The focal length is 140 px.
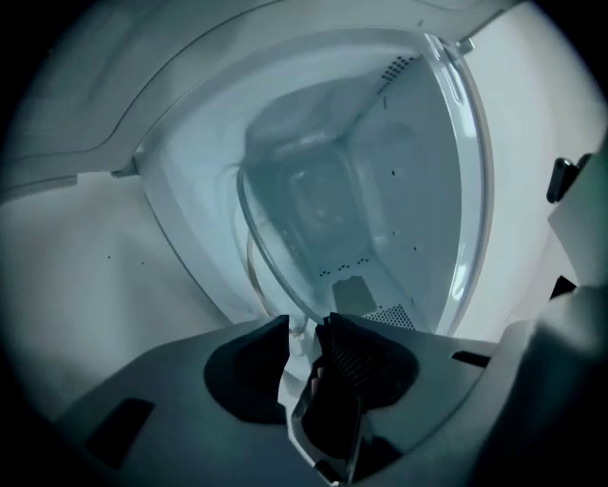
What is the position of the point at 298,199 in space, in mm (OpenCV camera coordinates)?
(-22, -97, 311)

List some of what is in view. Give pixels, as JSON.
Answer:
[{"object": "clear glass turntable plate", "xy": [380, 189]}]

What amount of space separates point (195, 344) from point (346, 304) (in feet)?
0.850

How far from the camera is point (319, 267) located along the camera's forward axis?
37.5 cm

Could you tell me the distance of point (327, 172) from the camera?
0.952 ft

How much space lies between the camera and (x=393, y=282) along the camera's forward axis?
25.7 cm

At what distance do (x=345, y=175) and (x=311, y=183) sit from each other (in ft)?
0.252

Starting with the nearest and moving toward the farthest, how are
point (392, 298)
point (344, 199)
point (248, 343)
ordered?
point (248, 343) → point (392, 298) → point (344, 199)

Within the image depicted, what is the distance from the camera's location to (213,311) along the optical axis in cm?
12.9

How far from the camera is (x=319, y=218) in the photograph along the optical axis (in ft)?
1.091

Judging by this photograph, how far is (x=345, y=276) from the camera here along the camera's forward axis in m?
0.340

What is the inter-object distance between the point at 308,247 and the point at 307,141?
23.3 cm

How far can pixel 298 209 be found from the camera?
32.0 cm

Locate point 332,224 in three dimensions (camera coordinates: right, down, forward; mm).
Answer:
(58, -45, 338)

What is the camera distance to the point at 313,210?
32.5cm

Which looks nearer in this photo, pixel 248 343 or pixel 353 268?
pixel 248 343

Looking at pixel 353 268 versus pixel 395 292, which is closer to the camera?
pixel 395 292

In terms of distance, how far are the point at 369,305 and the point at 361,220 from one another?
0.637ft
